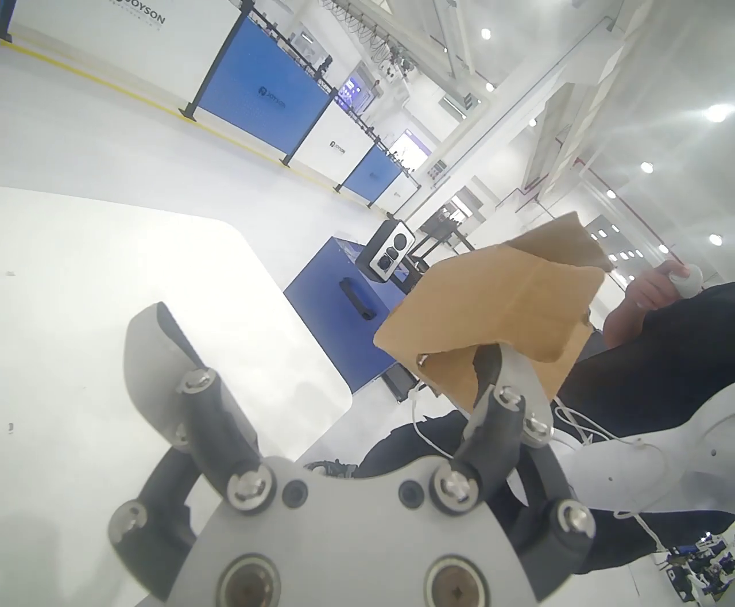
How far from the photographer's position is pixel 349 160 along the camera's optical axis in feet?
14.827

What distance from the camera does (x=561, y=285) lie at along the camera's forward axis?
0.108 metres

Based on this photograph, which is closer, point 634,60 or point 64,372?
point 64,372

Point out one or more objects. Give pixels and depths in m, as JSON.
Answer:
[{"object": "flat grey base plate", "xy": [355, 552], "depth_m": 0.049}]

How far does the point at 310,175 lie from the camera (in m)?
4.328

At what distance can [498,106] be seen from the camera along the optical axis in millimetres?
4945

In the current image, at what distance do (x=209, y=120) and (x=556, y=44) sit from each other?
5.615m

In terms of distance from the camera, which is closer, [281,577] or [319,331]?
[281,577]

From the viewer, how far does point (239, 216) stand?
221.9cm

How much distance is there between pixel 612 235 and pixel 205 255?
26.527 feet

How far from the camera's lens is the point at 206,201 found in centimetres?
202.3

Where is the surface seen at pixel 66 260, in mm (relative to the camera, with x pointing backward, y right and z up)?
(-385, -437, 64)

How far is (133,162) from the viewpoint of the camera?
1.699 m

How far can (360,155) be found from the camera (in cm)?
454.9

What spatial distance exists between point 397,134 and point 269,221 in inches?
197.83

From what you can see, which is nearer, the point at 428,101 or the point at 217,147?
the point at 217,147

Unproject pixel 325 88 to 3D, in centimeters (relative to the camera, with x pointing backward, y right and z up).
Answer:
(-329.9, -38.8, 265.2)

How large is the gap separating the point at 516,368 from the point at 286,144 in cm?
419.5
